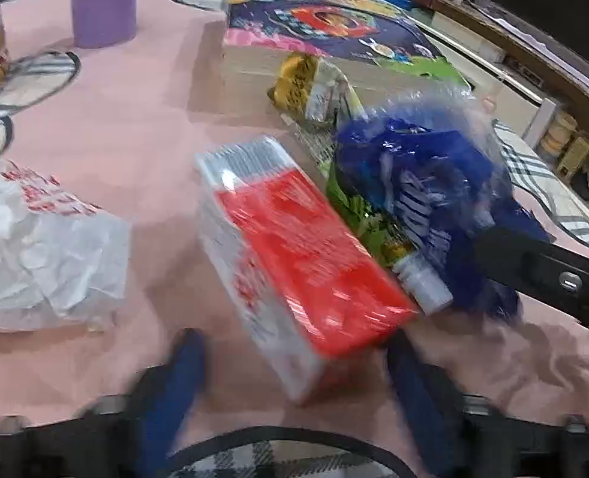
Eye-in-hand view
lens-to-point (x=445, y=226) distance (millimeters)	118
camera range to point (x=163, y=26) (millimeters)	300
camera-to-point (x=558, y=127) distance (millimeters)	985
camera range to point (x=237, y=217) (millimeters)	109
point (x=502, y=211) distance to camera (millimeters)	115
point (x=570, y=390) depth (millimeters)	135
